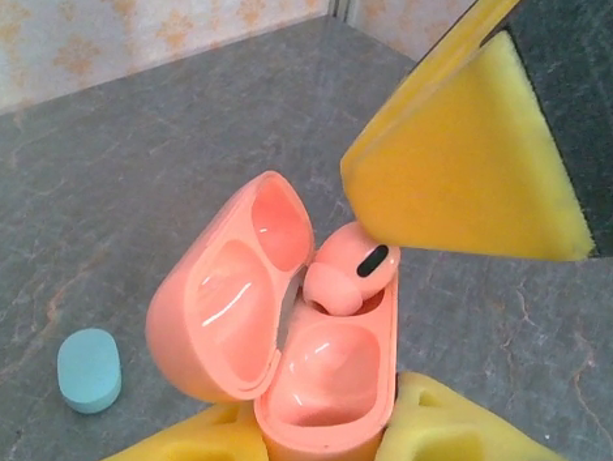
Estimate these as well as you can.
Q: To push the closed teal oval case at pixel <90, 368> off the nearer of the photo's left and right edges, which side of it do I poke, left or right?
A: Right
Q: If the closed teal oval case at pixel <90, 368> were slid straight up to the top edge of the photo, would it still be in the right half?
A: No
